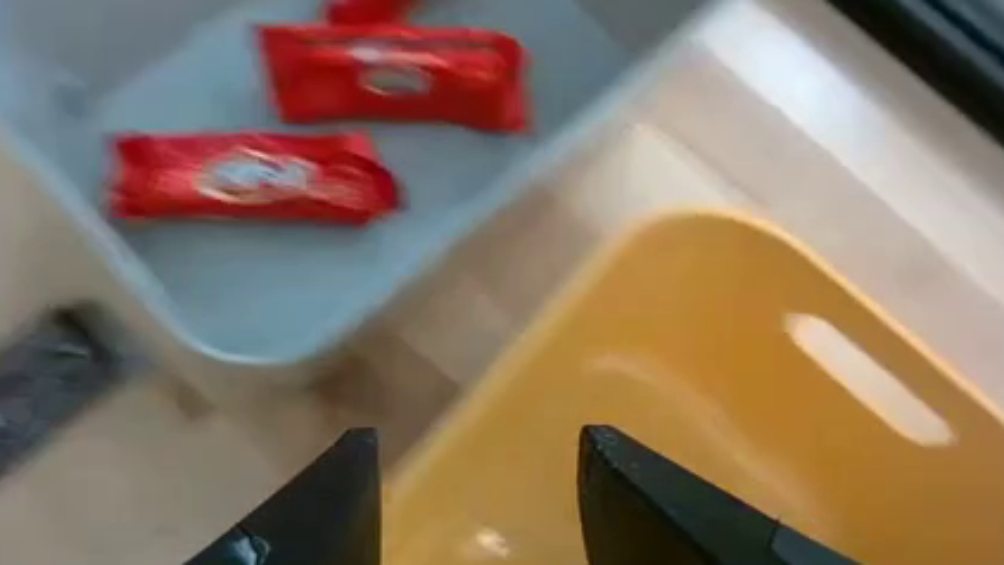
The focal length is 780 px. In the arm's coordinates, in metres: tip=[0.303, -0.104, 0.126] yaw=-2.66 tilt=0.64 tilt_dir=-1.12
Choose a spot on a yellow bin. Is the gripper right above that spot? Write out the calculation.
Yellow bin: at (810, 437)
Where the gripper would land: (452, 517)
Gap right in the image ≈ 0.104 m
Gap up in the image ≈ 0.021 m
Image right, in the arm's axes = (cos(yaw), sin(yaw)) = (cos(-2.66), sin(-2.66)) = (-0.886, -0.463)
Image up, in the arm's axes = (-sin(yaw), cos(yaw)) = (0.463, -0.886)
Move = gap right × image right + gap up × image up = 0.104 × (-0.886, -0.463) + 0.021 × (0.463, -0.886) = (-0.082, -0.067) m
New position = tip + move = (0.303, -0.104) + (-0.082, -0.067) = (0.221, -0.171) m
Length of the move = √((-0.082)² + (-0.067)²) = 0.106 m
Lined up (within 0.02 m)? 0.106 ≥ 0.02, so no
